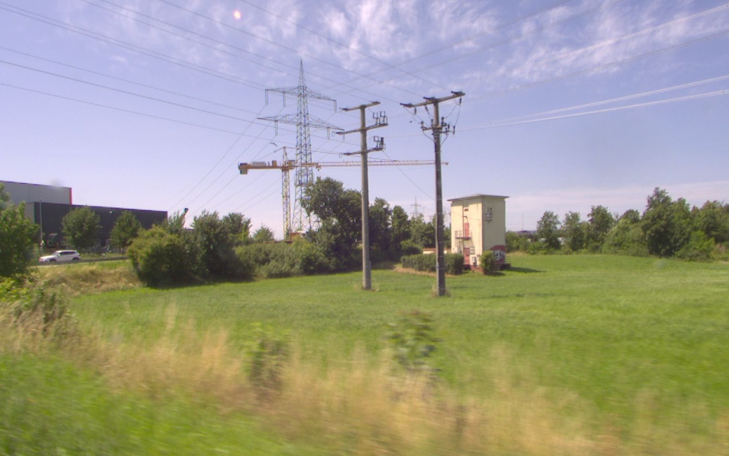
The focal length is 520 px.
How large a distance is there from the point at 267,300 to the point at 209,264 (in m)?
34.9

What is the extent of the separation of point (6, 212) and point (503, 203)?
58235 mm

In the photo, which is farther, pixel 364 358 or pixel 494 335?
pixel 494 335

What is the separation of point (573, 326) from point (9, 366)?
1805 cm

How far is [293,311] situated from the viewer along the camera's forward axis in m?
26.1

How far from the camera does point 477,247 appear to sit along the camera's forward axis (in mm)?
72827

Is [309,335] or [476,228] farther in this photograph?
[476,228]

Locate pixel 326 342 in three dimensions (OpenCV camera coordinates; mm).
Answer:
(-1291, 3700, 17325)

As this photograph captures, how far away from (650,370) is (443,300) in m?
21.3

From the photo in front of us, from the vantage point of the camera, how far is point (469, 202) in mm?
74198

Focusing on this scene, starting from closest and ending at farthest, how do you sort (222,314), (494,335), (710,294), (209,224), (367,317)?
(494,335) < (367,317) < (222,314) < (710,294) < (209,224)

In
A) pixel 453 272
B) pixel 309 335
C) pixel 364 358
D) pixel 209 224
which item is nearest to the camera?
pixel 364 358

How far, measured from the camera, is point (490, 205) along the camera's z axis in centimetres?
7290

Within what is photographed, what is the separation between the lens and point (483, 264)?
68.9 metres

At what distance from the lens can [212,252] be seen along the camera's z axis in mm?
65328

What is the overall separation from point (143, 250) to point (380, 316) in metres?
40.7

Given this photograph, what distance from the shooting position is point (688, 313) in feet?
76.9

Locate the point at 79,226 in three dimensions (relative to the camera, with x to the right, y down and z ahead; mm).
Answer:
(-42787, -147, 78882)

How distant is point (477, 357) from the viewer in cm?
1512

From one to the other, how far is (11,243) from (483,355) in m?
40.4

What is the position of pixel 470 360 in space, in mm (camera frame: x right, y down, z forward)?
(2951, 3516, 14117)

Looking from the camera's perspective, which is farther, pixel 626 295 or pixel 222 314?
pixel 626 295

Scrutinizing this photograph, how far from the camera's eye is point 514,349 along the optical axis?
15.3 metres
